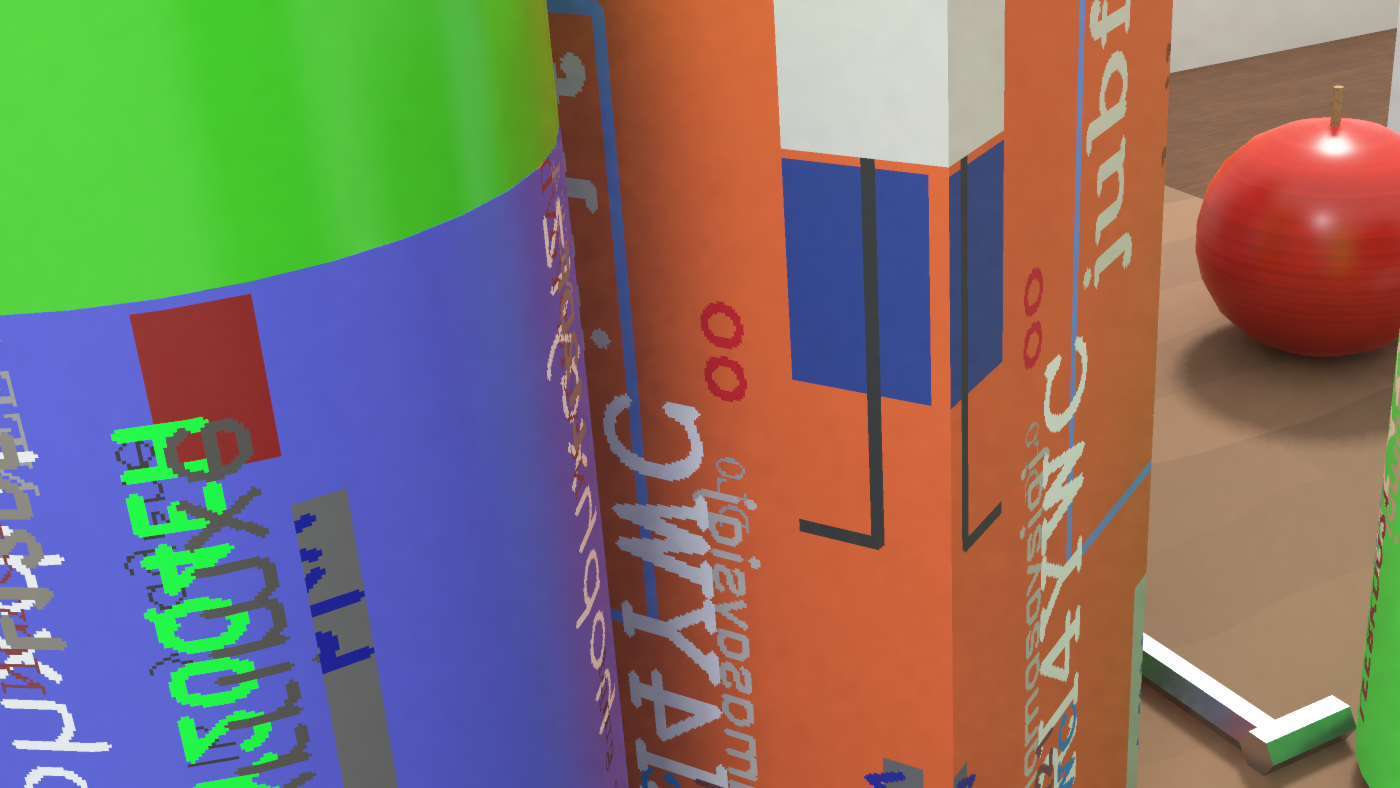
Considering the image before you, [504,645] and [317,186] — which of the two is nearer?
[317,186]

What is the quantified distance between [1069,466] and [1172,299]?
0.306 metres

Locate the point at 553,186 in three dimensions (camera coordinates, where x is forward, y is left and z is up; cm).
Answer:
(15.9, 1.3, 1.9)

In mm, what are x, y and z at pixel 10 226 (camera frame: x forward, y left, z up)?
(126, 50, 12)

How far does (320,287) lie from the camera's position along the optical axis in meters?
0.135

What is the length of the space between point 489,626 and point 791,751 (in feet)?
0.227

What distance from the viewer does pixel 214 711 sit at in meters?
0.144

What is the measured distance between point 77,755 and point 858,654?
91 mm

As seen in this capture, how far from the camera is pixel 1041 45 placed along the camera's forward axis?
186 millimetres

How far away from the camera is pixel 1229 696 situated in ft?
1.034

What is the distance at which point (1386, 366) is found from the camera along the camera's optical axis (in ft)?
1.494

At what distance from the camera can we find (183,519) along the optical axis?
137 mm

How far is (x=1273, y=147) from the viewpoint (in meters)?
0.445

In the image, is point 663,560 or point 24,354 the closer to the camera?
point 24,354

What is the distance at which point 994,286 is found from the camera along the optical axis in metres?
0.186

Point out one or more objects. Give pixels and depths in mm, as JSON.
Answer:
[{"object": "hex key", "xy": [1243, 718], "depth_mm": 309}]

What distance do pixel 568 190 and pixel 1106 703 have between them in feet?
0.373

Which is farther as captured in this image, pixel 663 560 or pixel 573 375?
pixel 663 560
